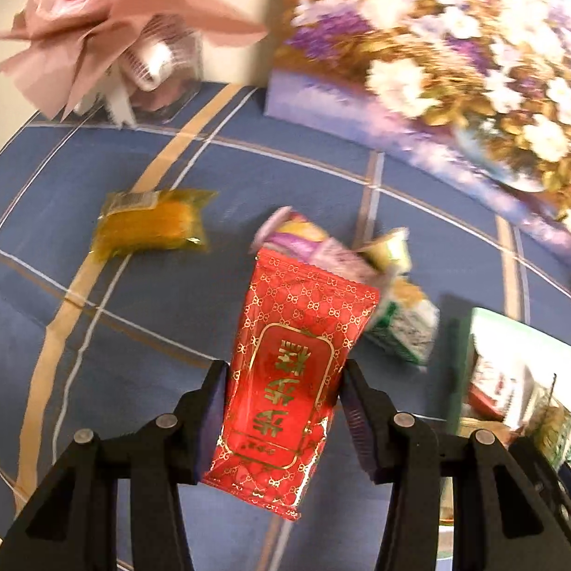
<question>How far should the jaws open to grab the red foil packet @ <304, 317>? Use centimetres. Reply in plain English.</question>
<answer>roughly 4.5 centimetres</answer>
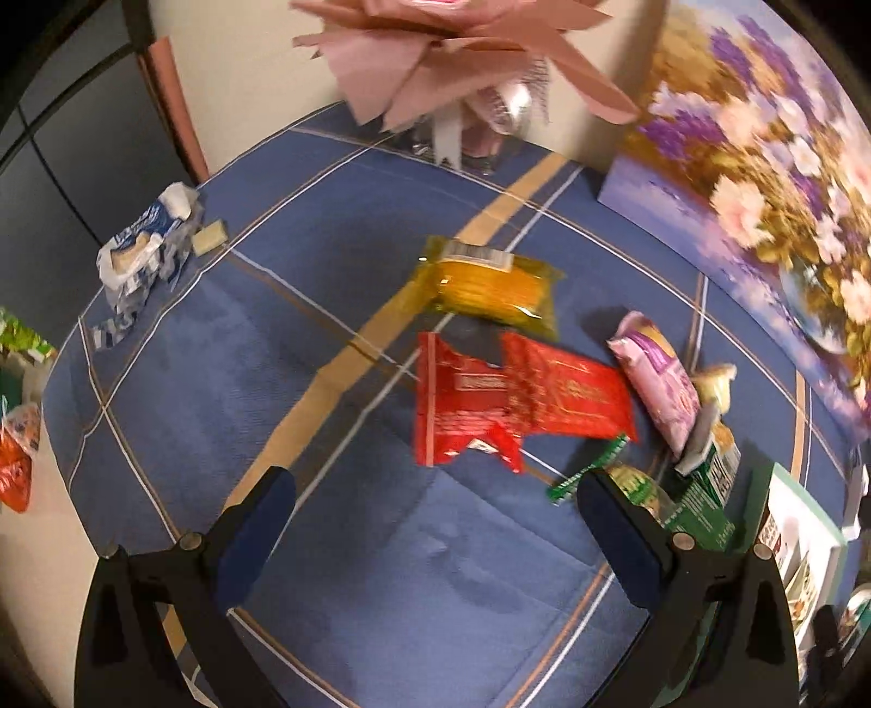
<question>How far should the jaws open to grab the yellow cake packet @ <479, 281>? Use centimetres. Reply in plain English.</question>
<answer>roughly 4.9 centimetres</answer>
